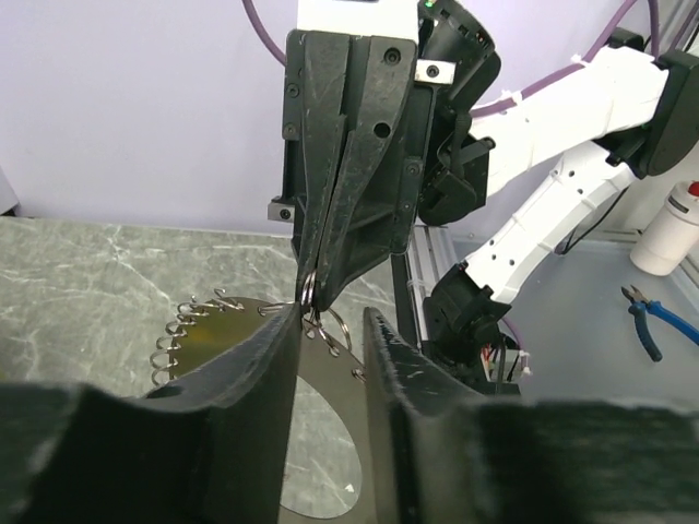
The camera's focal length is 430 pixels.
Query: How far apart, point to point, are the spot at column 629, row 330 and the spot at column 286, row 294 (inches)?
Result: ~21.9 inches
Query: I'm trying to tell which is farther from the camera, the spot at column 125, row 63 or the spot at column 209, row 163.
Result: The spot at column 209, row 163
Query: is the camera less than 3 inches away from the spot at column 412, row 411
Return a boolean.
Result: True
